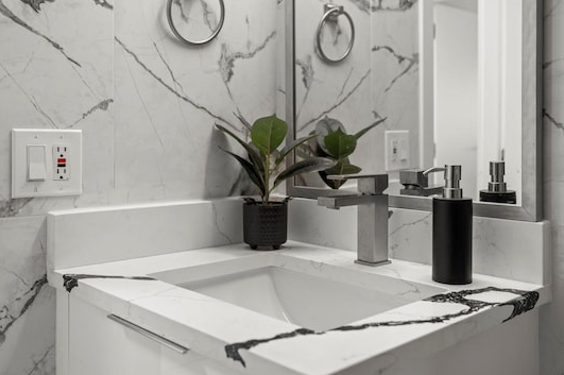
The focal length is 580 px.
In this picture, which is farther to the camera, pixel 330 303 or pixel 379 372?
pixel 330 303

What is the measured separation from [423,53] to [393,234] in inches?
15.2

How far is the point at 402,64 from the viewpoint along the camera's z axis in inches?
49.0

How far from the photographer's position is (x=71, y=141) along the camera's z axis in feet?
3.88

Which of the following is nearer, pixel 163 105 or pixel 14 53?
pixel 14 53

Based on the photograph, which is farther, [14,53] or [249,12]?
[249,12]

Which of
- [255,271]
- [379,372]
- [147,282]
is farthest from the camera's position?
[255,271]

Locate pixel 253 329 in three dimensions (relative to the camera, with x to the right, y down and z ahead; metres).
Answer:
(-0.04, 0.19, 0.77)

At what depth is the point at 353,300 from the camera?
1.15 m

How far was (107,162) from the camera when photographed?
124cm

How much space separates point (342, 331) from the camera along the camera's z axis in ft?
2.51

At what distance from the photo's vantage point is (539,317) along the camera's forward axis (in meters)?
1.04

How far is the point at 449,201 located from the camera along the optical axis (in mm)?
999

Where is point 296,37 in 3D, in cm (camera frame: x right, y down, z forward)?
(4, -38, 148)

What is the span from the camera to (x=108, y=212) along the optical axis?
4.00 feet

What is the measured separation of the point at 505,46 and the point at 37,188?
930 millimetres

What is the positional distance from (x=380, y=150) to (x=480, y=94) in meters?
0.26

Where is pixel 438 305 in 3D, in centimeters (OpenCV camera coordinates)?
(24, 18, 89)

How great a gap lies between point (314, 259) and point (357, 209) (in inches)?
5.6

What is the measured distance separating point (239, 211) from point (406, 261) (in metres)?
0.45

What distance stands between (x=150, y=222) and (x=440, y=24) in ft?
2.44

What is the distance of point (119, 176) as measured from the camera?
49.6 inches

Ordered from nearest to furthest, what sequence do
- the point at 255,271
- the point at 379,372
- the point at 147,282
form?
the point at 379,372 < the point at 147,282 < the point at 255,271
